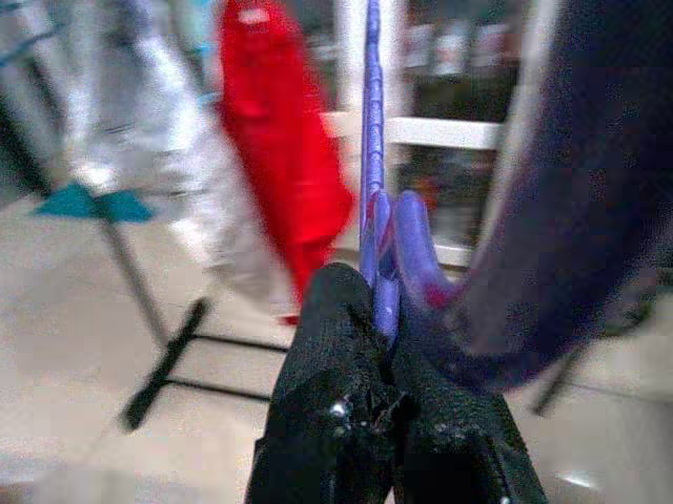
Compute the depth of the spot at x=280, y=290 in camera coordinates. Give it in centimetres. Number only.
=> 72.6
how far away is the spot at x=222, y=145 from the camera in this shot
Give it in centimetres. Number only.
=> 52.9
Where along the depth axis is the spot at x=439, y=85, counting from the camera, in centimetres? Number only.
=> 96.7
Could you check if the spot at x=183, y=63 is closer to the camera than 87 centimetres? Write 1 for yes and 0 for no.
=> 1
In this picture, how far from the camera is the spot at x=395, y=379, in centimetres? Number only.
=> 6.7
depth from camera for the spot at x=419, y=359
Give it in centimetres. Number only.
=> 6.9
